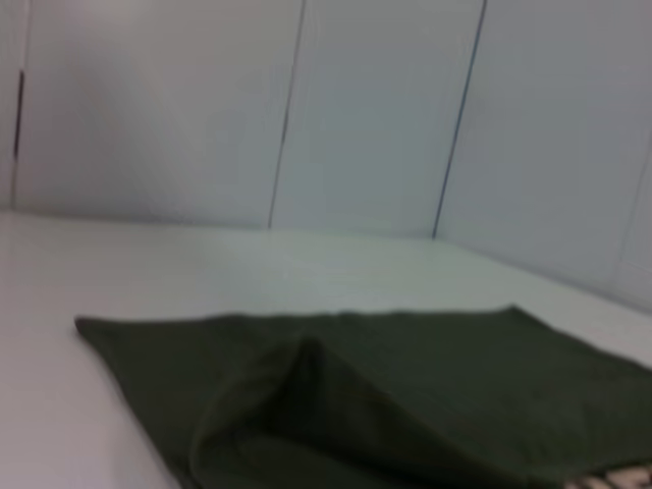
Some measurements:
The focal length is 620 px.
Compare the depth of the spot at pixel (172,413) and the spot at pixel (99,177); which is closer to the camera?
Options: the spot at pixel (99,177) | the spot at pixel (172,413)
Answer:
the spot at pixel (172,413)
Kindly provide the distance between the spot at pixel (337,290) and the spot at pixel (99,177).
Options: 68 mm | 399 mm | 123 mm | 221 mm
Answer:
399 mm
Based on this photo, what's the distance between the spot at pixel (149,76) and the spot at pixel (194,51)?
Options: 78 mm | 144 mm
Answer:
78 mm
